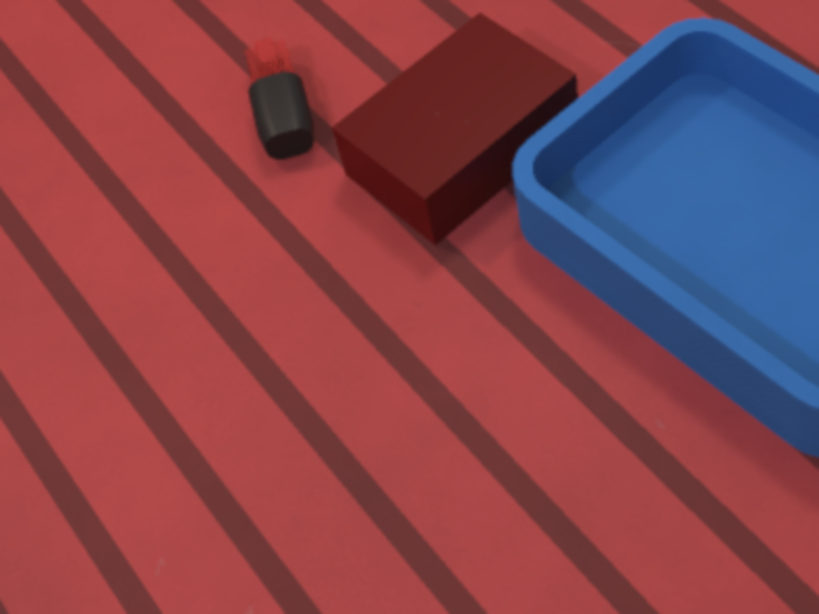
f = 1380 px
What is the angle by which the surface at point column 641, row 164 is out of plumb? 90 degrees
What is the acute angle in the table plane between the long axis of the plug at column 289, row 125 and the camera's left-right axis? 76 degrees
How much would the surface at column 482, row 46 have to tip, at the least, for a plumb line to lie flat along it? 90 degrees
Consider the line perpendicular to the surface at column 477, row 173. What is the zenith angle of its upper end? 89 degrees
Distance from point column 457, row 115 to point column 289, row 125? 47 mm
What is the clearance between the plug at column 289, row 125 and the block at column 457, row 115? 12 mm
